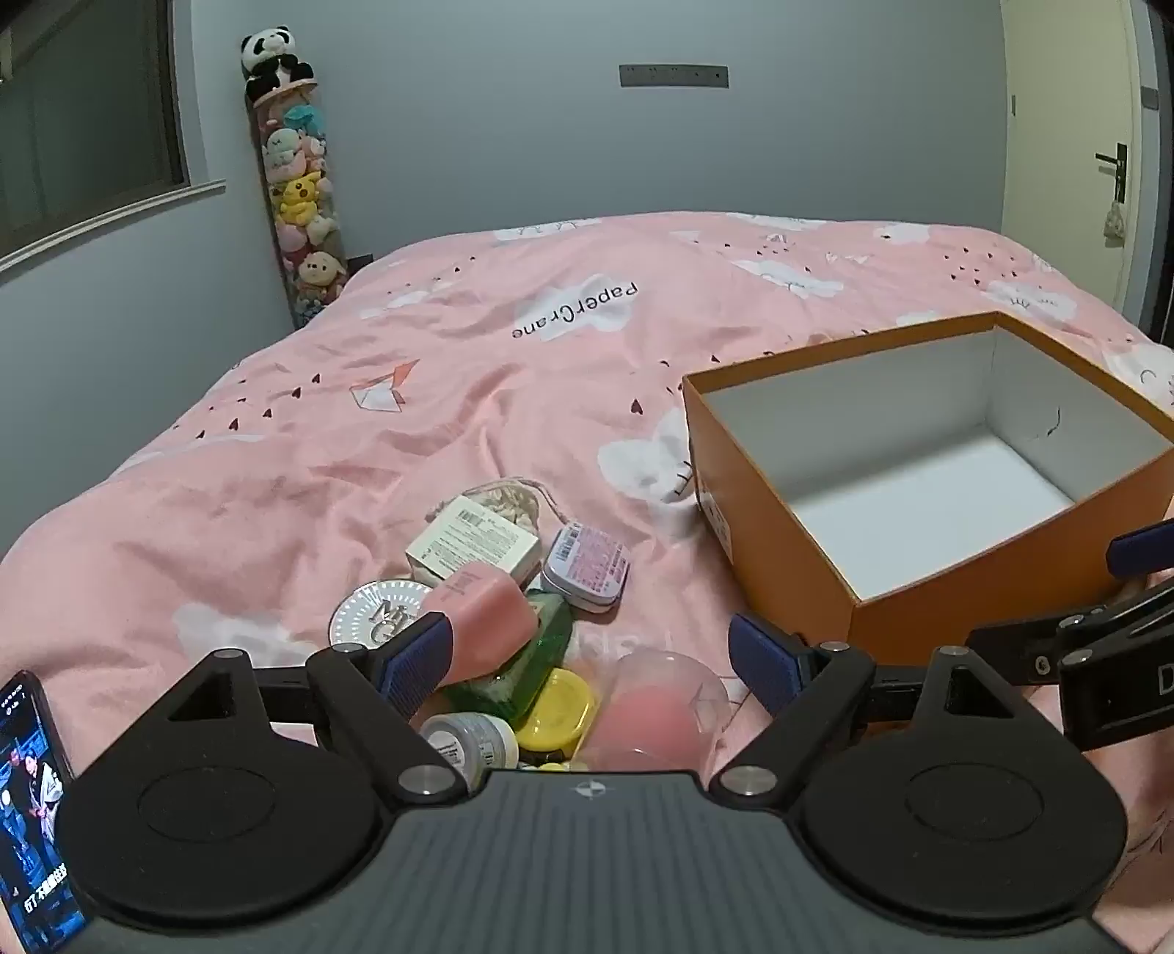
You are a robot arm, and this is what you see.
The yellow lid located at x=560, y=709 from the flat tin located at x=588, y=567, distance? About 8.7 centimetres
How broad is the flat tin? About 4.9 centimetres
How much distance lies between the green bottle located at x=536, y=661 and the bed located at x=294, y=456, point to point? About 27.0 centimetres
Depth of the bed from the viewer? About 39.9 centimetres
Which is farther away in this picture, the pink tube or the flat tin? The flat tin
